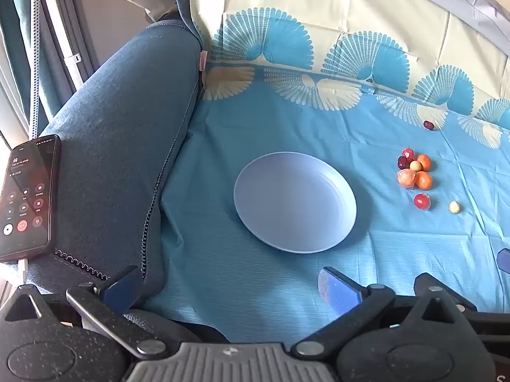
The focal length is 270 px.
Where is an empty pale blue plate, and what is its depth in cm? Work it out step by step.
Position in the image: (295, 203)
Edges: (234, 186), (355, 219)
Size in pixels = √((355 - 234)² + (219 - 186)²) = 125 px
Actual size ≈ 20.2 cm
Distance = focal length × actual size / size in pixels = 270 × 20.2 / 125 = 43.6 cm
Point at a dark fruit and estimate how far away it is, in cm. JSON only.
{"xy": [429, 125], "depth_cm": 56.3}
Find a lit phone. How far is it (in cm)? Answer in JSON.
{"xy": [27, 199], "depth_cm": 22.8}
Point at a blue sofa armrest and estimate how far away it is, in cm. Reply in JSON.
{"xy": [124, 136], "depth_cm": 34.0}
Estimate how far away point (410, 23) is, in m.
0.490
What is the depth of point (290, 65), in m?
0.641
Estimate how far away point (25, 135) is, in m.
0.849
